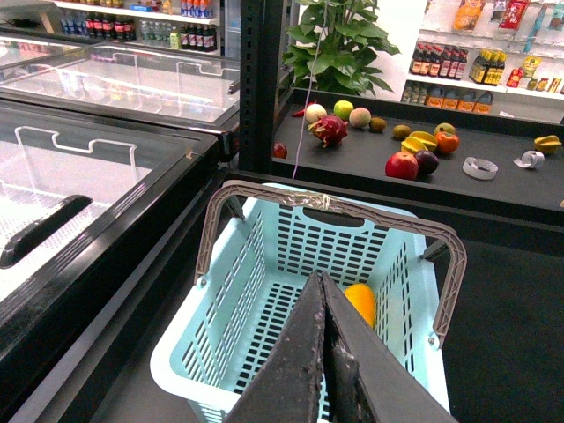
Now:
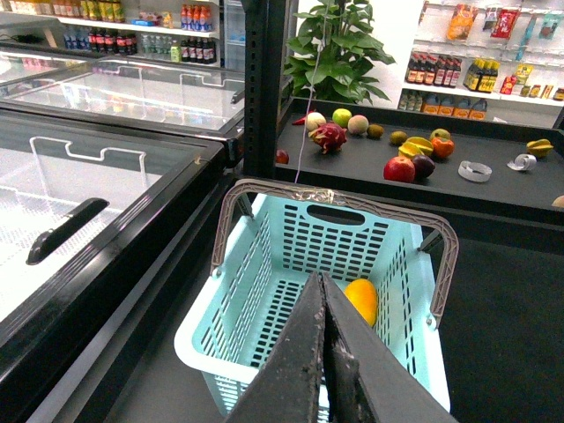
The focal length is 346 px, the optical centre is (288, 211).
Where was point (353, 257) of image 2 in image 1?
[351, 261]
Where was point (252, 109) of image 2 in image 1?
[248, 101]
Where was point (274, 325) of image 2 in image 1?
[266, 332]
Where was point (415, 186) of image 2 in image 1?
[418, 184]
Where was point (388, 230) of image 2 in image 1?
[388, 233]
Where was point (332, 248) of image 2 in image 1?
[329, 251]
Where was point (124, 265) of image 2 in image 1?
[105, 269]
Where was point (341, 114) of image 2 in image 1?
[342, 106]
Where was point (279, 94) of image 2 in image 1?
[277, 86]
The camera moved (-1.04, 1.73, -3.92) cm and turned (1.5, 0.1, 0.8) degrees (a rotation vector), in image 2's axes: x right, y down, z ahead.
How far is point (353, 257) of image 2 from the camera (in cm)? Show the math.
Match in image 1: (351, 261)
Lens distortion: small
Corrected for the turn = (351, 261) rotated by (-1.5, -0.1, -0.8) degrees = (351, 269)
Disparity in y = 269 − 257 = 12 px
Pixels from centre = 269 − 211 = 58 px
Depth = (focal length × move down − pixels from centre × move ahead) / disparity = (346 × 1.73 − 58 × (-3.92)) / 12 = (598.58 − (-227.36)) / 12 = 825.94 / 12 = 68.8 cm
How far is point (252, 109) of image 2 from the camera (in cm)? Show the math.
Match in image 1: (248, 101)
Lens distortion: small
Corrected for the turn = (248, 101) rotated by (-1.5, -0.1, -0.8) degrees = (246, 111)
Disparity in x = 246 − 252 = -6 px, too small to triangulate
Depth by eye ≈ 86.1 cm
